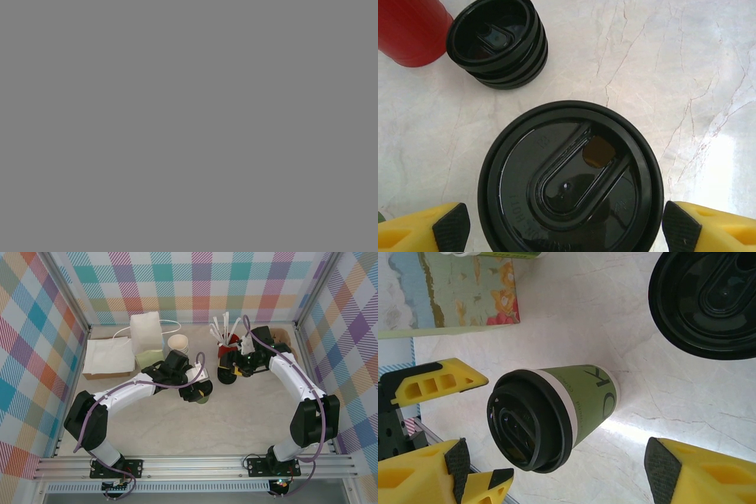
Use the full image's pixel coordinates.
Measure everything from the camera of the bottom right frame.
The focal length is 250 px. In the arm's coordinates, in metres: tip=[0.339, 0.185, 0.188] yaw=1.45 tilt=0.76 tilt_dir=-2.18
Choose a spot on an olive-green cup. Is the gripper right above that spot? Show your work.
Olive-green cup: pixel (590, 395)
Spot straight below the gripper: (680, 375)
Gap right in the image ≈ -0.056 m
Gap up in the image ≈ -0.013 m
Image right, in the arm's axes = (cos(yaw), sin(yaw)) = (cos(1.45), sin(1.45)) = (0.121, 0.993)
Image up, in the arm's axes = (-sin(yaw), cos(yaw)) = (-0.993, 0.121)
Move = gap right · image right + gap up · image up = -0.056 · (0.121, 0.993) + (-0.013) · (-0.993, 0.121) = (0.006, -0.057) m
Goal = tip + move = (0.339, 0.185) + (0.006, -0.057) = (0.345, 0.128) m
Distance to move = √(0.006² + (-0.057)²) = 0.057 m
Lined up (within 0.02 m)? 0.057 ≥ 0.02, so no
